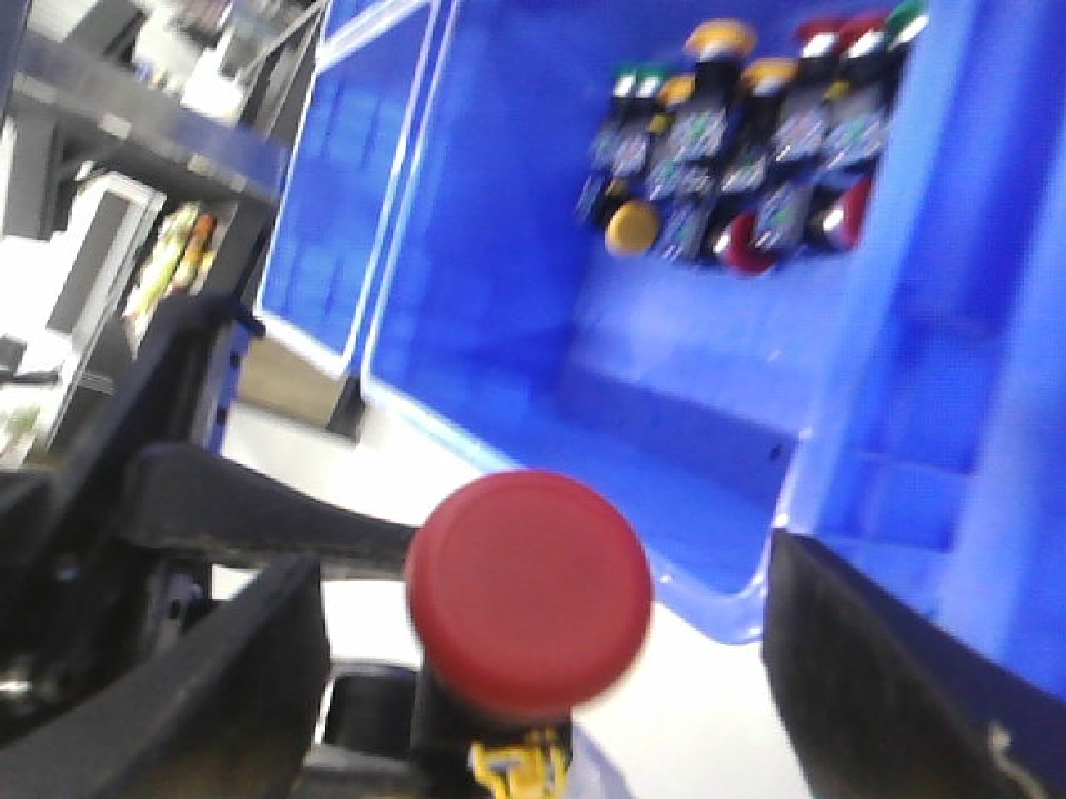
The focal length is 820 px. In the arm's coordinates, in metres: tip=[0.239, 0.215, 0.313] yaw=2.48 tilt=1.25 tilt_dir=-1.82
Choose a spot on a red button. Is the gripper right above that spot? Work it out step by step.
Red button: at (527, 573)
Spot straight below the gripper: (591, 620)
Error right in the image ≈ -0.006 m
Error up in the image ≈ 0.007 m
Image right, in the arm's axes = (cos(yaw), sin(yaw)) = (cos(2.48), sin(2.48)) = (-0.789, 0.614)
Image up, in the arm's axes = (-sin(yaw), cos(yaw)) = (-0.614, -0.789)
Move = error right × image right + error up × image up = -0.006 × (-0.789, 0.614) + 0.007 × (-0.614, -0.789) = (0.000, -0.009) m
Target = tip + move = (0.239, 0.215) + (0.000, -0.009) = (0.239, 0.206) m
Length of the move = √(0.000² + (-0.009)²) = 0.009 m
Lined up (within 0.02 m)? 0.009 < 0.02, so yes
